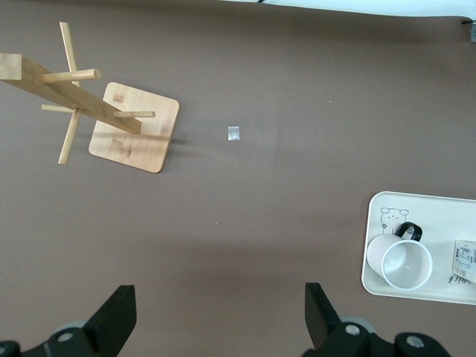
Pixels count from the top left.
Question: How wide must the gripper open to fit around the cup?
Answer: 3.9 in

Question: how far is the black loop handle located at (405, 226) from the cup located at (402, 260) in real life
Answer: 2.9 in

Question: Checking: how far is the black loop handle from my camera right now?
Answer: 22.8 in

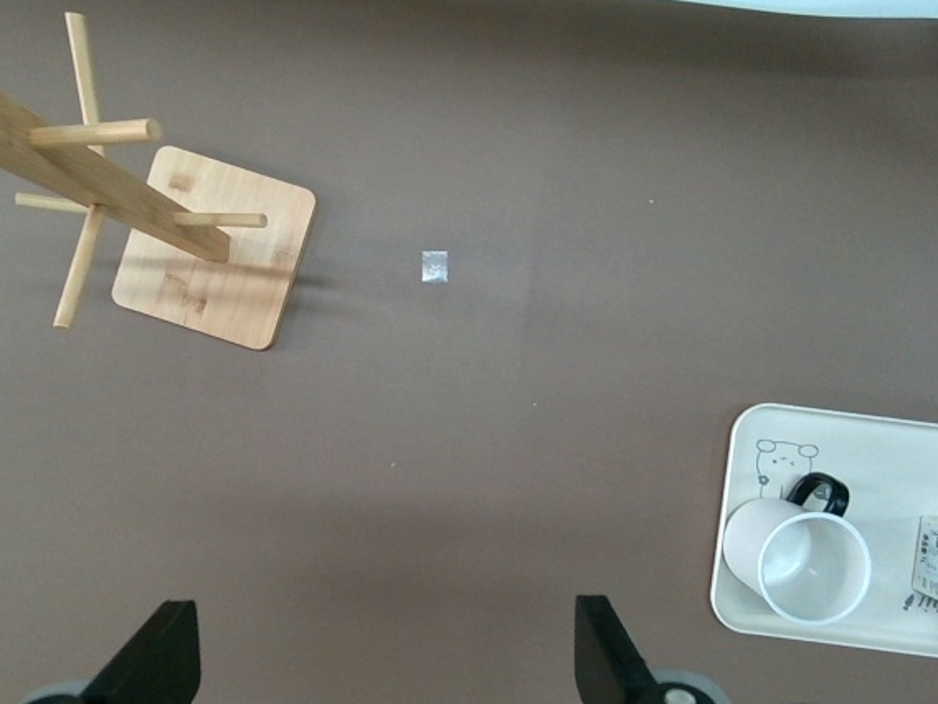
Question: how far is the black loop handle located at (831, 488) from the tray located at (894, 463) in real life
Answer: 4.3 in

Question: Checking: how far is the tray located at (894, 463) from my camera right now?
Answer: 24.1 in

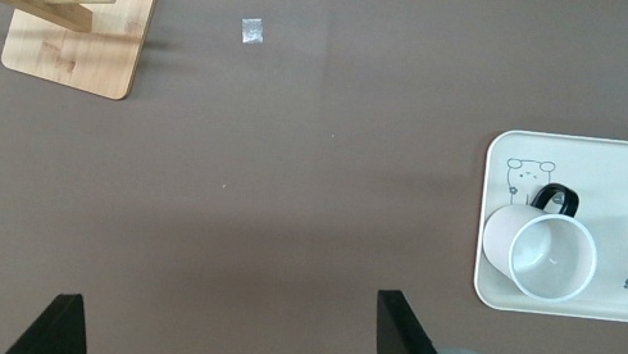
Question: how far is the tray located at (622, 180) from the black loop handle located at (541, 199) in real life
Answer: 4.6 in

Question: Checking: how far is the black loop handle from my camera right now?
Answer: 23.1 in

